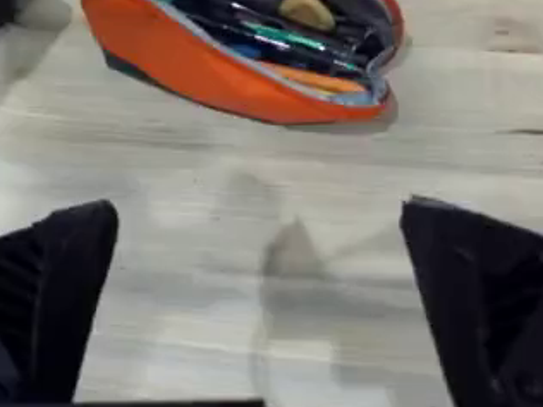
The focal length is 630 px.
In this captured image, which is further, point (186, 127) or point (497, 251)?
point (186, 127)

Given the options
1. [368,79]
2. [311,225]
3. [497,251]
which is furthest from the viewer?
[311,225]

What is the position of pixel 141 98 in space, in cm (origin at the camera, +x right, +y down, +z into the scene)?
(-10.2, -8.2, 48.5)

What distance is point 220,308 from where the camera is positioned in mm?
469

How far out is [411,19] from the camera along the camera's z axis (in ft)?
1.539

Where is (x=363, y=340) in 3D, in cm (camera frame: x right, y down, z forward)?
(6.5, 9.8, 45.8)

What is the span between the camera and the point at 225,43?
0.446m

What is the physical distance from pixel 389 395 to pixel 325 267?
10.0 cm

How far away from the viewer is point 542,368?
117mm

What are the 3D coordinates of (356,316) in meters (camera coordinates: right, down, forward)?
(0.061, 0.081, 0.459)

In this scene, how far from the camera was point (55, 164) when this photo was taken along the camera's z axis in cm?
48.8

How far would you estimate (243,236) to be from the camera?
1.545 ft

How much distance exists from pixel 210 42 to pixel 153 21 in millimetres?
44

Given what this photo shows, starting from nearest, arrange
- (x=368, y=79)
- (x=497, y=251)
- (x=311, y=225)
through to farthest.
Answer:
1. (x=497, y=251)
2. (x=368, y=79)
3. (x=311, y=225)

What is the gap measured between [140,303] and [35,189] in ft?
0.402

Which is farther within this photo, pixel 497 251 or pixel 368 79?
pixel 368 79

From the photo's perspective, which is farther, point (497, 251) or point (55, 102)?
point (55, 102)

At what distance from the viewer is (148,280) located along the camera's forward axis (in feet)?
1.560

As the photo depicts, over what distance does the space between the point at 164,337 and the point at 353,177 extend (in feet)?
0.603

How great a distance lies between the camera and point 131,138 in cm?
48.4

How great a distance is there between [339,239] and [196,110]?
14.6 cm

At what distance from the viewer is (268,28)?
1.457 feet

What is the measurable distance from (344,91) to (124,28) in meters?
0.159
